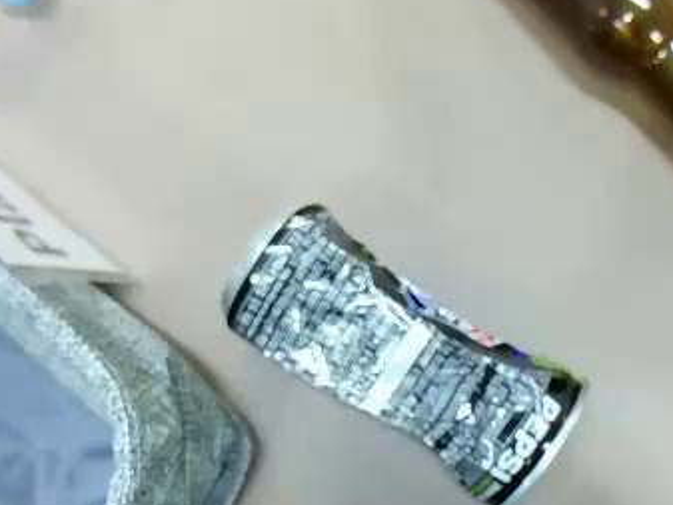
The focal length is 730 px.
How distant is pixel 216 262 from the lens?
0.864 feet

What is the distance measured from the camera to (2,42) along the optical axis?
30.6 cm

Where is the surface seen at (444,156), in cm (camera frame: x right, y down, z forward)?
(3.9, -3.6, 26.4)

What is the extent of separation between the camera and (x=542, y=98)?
0.27 meters

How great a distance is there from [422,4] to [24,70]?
0.17 m

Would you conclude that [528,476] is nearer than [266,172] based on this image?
Yes

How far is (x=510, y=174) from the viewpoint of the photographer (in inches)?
10.22

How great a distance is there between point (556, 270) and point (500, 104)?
67 millimetres

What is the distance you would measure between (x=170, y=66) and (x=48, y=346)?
0.510 feet

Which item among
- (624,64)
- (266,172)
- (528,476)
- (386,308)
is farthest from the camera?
(266,172)

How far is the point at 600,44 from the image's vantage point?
238 mm

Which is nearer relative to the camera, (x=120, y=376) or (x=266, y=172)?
(x=120, y=376)

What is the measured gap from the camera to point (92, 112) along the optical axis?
0.945 ft

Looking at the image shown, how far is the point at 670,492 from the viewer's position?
0.728 feet

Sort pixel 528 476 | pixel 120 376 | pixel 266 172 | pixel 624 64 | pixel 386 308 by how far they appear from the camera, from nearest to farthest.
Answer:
pixel 120 376, pixel 528 476, pixel 386 308, pixel 624 64, pixel 266 172

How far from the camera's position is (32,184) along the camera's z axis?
283 mm

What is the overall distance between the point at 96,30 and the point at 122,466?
215 millimetres

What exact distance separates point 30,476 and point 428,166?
0.18 meters

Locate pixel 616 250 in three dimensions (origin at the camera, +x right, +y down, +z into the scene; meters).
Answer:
(0.099, -0.002, 0.247)

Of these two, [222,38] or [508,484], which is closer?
[508,484]

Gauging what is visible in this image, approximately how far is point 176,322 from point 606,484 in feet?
0.53

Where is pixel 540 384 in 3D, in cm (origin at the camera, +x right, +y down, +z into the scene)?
(5.6, 3.6, 19.4)

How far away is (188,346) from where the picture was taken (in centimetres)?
25.7
